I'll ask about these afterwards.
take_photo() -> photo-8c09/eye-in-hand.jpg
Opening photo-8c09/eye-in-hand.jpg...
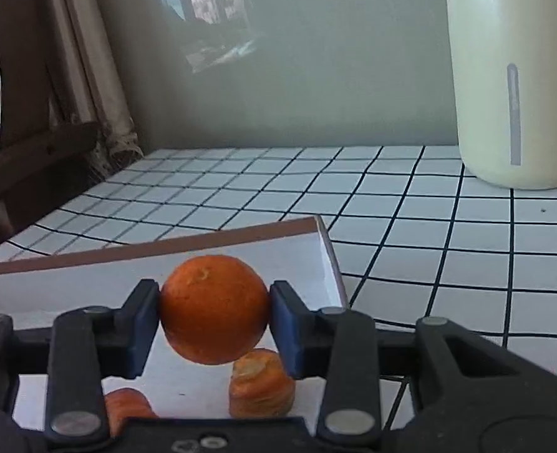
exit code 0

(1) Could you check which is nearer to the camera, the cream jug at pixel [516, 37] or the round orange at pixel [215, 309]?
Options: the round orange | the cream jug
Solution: the round orange
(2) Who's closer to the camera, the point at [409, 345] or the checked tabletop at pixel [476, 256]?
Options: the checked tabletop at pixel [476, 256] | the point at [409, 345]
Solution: the point at [409, 345]
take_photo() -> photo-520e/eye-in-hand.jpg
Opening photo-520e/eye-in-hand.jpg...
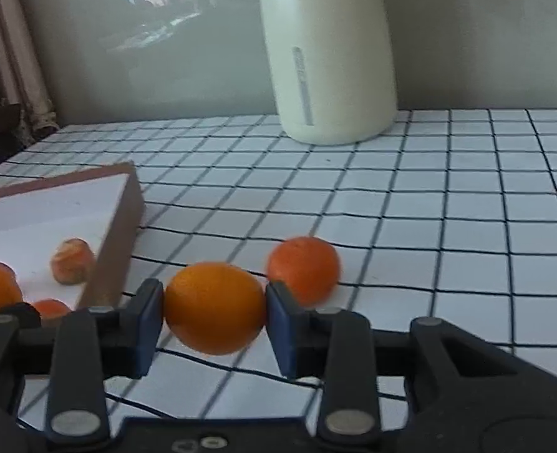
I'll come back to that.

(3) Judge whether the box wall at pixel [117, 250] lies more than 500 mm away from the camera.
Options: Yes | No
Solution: No
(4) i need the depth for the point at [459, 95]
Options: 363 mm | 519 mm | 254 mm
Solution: 519 mm
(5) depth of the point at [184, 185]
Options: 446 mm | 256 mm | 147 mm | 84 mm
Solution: 446 mm
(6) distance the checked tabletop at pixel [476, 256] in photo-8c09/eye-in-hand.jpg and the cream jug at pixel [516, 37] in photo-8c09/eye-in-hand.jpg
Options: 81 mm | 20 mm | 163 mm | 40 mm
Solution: 163 mm
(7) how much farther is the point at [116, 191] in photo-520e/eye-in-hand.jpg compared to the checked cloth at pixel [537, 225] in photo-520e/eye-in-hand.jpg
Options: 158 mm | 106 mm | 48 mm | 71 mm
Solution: 106 mm
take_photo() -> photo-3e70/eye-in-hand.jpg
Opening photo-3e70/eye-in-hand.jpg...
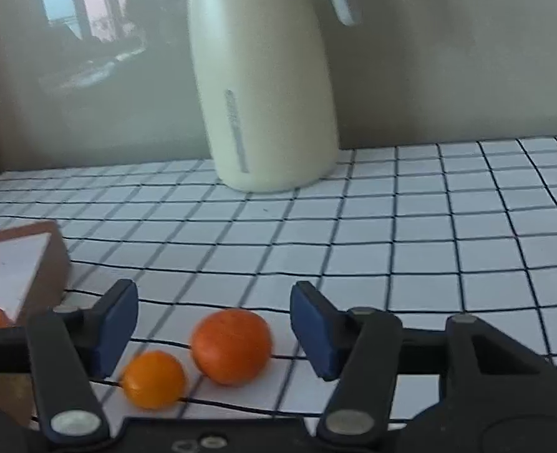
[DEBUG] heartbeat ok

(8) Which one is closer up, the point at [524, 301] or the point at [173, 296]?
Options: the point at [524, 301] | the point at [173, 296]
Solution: the point at [524, 301]
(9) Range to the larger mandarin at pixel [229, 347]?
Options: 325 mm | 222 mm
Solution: 222 mm
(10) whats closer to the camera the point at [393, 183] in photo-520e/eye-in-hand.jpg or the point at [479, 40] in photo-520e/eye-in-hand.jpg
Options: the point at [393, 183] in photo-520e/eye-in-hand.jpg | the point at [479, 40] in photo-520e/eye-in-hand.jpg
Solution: the point at [393, 183] in photo-520e/eye-in-hand.jpg
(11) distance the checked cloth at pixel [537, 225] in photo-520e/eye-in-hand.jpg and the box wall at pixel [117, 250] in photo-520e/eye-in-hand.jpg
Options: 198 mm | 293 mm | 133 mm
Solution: 293 mm
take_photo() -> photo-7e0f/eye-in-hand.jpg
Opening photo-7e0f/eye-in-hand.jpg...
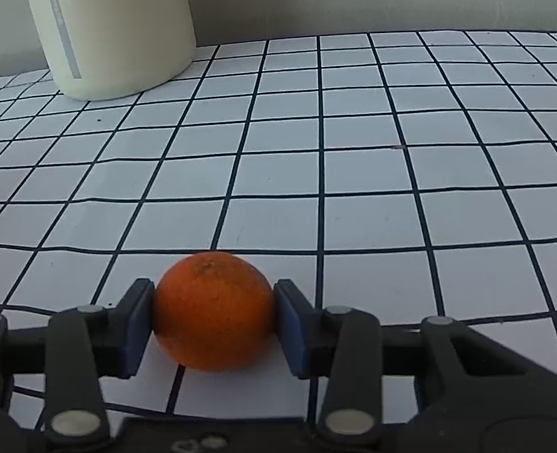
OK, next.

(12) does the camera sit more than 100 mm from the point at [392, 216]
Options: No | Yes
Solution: Yes
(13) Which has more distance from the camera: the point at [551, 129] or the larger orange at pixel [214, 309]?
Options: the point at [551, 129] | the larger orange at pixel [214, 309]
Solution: the point at [551, 129]
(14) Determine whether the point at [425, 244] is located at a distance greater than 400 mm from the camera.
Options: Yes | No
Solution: No
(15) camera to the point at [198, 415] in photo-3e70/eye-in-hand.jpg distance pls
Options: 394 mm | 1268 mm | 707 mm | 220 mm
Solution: 220 mm
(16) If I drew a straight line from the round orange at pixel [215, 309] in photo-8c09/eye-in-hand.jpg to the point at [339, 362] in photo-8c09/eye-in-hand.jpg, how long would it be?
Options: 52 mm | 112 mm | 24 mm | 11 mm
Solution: 52 mm
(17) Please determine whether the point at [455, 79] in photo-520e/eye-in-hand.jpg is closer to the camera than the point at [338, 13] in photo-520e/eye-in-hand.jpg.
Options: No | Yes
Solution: No
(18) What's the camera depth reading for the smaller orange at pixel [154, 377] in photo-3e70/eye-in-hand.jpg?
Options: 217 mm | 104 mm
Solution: 217 mm
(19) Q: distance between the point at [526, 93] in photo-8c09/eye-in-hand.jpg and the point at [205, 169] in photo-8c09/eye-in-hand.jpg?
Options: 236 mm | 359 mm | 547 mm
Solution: 359 mm
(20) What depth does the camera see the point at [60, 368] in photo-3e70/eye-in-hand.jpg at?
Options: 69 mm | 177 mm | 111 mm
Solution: 69 mm
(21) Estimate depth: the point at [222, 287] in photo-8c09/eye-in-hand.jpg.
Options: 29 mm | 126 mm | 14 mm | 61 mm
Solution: 126 mm
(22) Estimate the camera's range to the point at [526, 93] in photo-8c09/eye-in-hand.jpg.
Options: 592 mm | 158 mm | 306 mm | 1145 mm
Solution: 306 mm
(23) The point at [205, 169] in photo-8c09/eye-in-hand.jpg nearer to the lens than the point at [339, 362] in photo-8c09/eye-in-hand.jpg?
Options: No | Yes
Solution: No
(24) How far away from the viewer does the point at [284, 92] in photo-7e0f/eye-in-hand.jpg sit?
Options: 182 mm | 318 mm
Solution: 318 mm
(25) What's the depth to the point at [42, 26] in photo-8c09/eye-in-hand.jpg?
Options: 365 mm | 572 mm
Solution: 572 mm
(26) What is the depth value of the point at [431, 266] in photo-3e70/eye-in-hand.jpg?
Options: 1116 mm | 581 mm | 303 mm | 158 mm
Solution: 303 mm
